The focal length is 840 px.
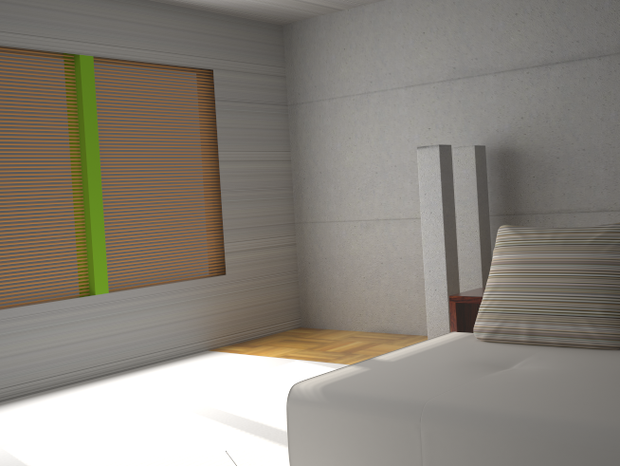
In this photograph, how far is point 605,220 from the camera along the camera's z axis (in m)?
6.79

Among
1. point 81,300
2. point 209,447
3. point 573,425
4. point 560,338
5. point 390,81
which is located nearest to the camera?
point 573,425

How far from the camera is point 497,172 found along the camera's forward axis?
7311 mm

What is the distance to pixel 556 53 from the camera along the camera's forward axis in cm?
692

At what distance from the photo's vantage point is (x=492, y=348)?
14.1 feet

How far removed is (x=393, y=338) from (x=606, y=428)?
4.95 m

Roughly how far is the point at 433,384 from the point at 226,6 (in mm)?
5048

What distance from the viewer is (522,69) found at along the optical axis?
7107 millimetres

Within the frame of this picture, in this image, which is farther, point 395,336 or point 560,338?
point 395,336

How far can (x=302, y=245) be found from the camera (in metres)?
8.67

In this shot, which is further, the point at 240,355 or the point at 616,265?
the point at 240,355

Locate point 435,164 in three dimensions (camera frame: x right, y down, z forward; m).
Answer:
(0.98, -0.53, 6.59)

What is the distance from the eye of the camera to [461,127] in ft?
24.6

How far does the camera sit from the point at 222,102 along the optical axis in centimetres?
789

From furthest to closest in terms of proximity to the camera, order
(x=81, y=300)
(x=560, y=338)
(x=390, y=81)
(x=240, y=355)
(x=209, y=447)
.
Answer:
(x=390, y=81) → (x=240, y=355) → (x=81, y=300) → (x=209, y=447) → (x=560, y=338)

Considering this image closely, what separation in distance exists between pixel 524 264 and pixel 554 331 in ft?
1.34

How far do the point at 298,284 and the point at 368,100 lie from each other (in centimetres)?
204

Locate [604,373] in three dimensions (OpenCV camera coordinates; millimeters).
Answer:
(1242, 593, 3631)

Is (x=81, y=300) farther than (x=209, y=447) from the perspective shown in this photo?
Yes

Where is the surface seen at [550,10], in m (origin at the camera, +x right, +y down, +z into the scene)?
(1.96, -1.81, 6.93)

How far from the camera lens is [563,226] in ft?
23.0

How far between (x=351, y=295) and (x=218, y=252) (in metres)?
1.41

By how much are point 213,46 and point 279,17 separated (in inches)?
33.1
